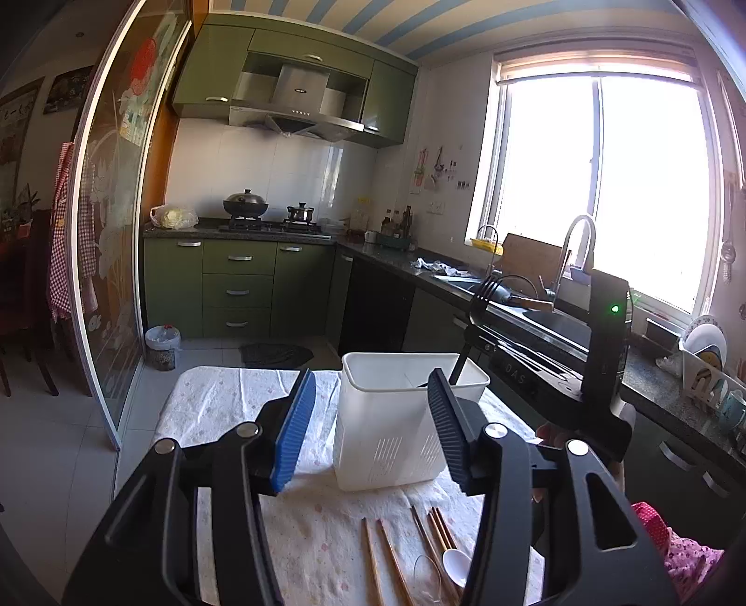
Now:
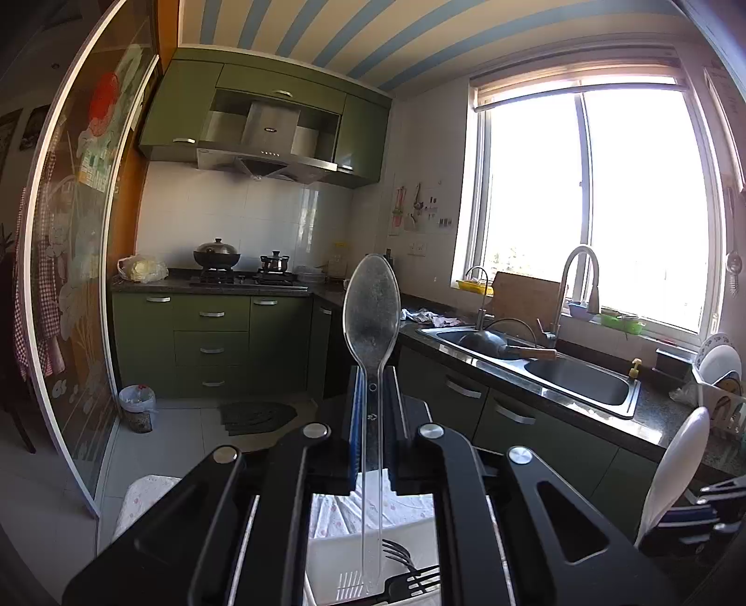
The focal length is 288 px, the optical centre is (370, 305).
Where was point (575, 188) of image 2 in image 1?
[585, 164]
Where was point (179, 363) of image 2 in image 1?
[206, 304]
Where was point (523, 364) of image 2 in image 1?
[523, 311]
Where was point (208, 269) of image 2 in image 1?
[237, 218]
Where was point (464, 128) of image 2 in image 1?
[486, 100]
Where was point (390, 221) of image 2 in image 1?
[411, 180]
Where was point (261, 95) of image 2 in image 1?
[292, 59]
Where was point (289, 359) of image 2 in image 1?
[310, 303]
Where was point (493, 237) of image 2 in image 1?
[507, 201]
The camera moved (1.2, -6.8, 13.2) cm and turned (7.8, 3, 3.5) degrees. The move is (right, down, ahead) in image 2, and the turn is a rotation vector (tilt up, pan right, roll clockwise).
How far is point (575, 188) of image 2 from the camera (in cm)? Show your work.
Same point in image 1: (585, 164)
Lens distortion: too large to triangulate
Depth ≈ 102.1 cm
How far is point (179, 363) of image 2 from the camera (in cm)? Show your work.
Same point in image 1: (206, 304)
Lens distortion: too large to triangulate
Depth ≈ 140.6 cm
